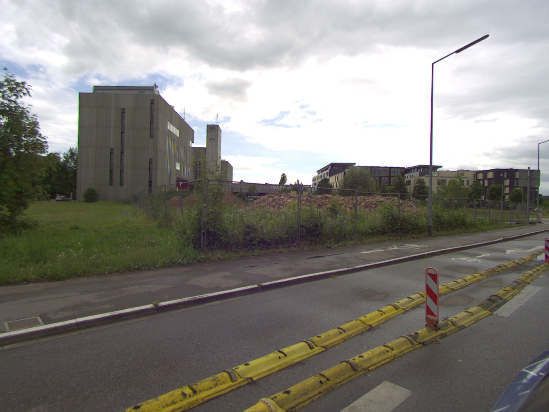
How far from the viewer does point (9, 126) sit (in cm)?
1032

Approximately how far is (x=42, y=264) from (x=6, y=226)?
664cm

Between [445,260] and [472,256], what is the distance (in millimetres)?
1750

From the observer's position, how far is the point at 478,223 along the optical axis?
75.6 ft

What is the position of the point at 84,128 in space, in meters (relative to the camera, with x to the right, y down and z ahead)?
(-41.86, -16.28, 72.87)

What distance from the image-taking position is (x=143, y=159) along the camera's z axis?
73.3 m

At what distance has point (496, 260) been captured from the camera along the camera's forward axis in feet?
35.2

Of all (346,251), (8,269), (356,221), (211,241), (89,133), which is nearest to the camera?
(8,269)

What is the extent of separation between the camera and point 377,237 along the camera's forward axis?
14.0 metres

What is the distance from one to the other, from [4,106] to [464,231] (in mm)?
22377

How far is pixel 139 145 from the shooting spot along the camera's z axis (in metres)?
73.3

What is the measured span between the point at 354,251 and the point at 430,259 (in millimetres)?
2228

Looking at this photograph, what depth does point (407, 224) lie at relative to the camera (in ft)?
53.3

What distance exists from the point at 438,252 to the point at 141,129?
239 feet

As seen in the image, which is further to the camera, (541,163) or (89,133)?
(89,133)

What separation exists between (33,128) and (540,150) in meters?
44.9

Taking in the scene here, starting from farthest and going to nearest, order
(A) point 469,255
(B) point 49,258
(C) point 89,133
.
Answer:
1. (C) point 89,133
2. (A) point 469,255
3. (B) point 49,258

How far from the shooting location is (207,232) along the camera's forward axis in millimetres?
8840

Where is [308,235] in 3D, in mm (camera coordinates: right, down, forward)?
(1130, 965, 11538)

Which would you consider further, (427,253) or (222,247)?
(427,253)

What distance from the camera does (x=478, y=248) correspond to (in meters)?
14.0

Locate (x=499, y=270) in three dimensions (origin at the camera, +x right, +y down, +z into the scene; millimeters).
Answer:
(5500, 1520, 8642)
